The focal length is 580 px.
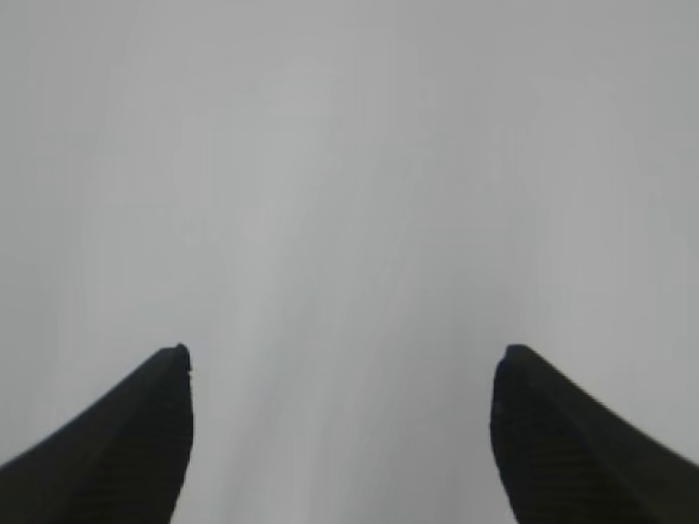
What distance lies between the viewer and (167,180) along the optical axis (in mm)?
338

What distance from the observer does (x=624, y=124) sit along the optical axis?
34.1 cm

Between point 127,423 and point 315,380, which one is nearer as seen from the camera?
point 127,423

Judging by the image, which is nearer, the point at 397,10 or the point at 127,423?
the point at 127,423

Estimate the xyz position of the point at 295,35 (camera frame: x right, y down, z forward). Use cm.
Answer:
(-3.4, -14.3, 36.6)

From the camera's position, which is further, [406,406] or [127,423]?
[406,406]

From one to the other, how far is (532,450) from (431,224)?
0.233 metres

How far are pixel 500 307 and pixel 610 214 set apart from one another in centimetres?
8.2

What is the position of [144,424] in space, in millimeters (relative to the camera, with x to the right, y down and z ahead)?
(-32, 25, 93)

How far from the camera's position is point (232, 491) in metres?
0.290

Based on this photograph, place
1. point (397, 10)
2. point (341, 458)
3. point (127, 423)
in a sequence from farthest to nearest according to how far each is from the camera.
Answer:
point (397, 10)
point (341, 458)
point (127, 423)

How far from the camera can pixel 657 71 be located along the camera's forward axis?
0.350 metres

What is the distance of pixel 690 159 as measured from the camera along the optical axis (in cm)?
33.4

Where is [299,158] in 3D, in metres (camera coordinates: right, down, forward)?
(-0.029, -0.061, 0.341)

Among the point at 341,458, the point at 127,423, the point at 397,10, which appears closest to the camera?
the point at 127,423

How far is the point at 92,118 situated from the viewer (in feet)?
1.153

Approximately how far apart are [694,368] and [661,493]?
26.9 centimetres

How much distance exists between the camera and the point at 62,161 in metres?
0.344

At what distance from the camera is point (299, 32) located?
0.366 metres

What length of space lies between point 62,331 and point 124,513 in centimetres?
25.9

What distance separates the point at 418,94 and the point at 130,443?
0.301 meters

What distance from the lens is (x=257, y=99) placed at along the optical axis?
353 millimetres

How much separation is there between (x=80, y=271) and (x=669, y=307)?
0.316 m
